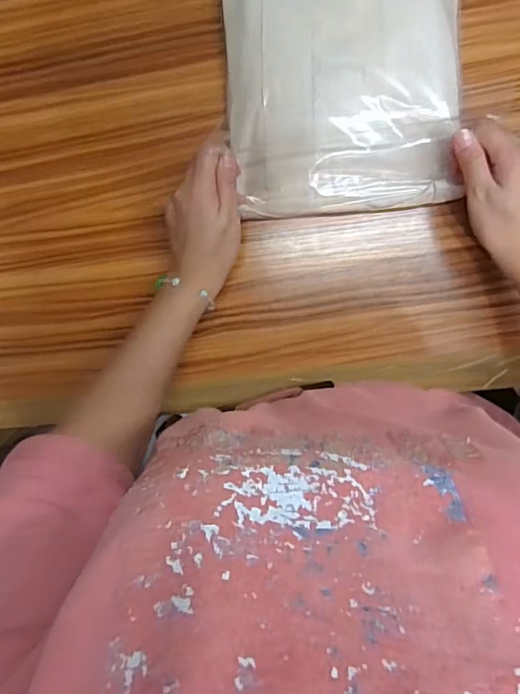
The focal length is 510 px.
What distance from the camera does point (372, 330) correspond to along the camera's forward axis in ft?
1.629

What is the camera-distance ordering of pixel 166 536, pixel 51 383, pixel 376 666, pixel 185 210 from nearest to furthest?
pixel 376 666, pixel 166 536, pixel 185 210, pixel 51 383

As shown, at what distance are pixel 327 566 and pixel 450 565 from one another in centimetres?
4.9

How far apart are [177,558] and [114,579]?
27mm

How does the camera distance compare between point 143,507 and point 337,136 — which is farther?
point 337,136

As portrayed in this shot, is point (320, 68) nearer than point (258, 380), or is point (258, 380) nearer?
point (320, 68)

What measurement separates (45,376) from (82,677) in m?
0.397

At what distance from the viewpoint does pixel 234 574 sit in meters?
0.208

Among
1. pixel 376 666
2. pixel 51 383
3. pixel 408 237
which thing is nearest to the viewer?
pixel 376 666

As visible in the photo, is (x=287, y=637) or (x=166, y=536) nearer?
(x=287, y=637)

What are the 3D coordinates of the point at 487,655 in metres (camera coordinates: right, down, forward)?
(0.079, 0.107, 0.192)

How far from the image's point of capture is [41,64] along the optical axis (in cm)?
49.3

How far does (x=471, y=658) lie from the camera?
0.631 ft

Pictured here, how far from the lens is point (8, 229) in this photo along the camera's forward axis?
507mm

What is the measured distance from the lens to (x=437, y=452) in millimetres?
268

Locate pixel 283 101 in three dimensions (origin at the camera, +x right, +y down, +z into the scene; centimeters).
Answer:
(2.0, -21.6, 43.8)

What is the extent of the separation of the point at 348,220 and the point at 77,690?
1.352ft

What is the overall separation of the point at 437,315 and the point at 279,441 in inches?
10.67

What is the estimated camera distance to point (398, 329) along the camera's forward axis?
1.622 feet

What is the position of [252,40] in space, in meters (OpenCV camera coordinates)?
(-0.007, -0.273, 0.438)

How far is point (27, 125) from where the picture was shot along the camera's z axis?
502mm

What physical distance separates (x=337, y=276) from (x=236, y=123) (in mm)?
172

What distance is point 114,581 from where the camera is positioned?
21.2cm
